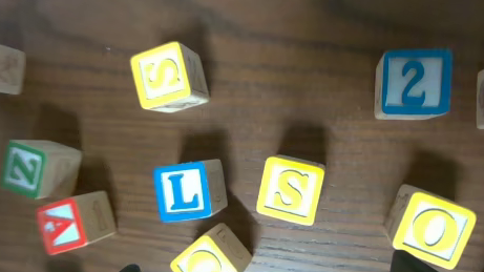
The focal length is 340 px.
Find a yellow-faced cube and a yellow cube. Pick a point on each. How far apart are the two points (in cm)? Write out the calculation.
Yellow-faced cube: pixel (427, 223), depth ≈ 15.8 cm
Yellow cube: pixel (167, 67), depth ≈ 18.2 cm
Offset across the image ≈ 15.0 cm
Depth offset = 18.2 − 15.8 = 2.4 cm
Total distance = √(offset across the image² + depth offset²) = √(15.0² + 2.4²) = 15.2 cm
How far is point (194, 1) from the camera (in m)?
0.208
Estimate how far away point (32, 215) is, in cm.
24.1
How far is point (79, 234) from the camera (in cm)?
19.9
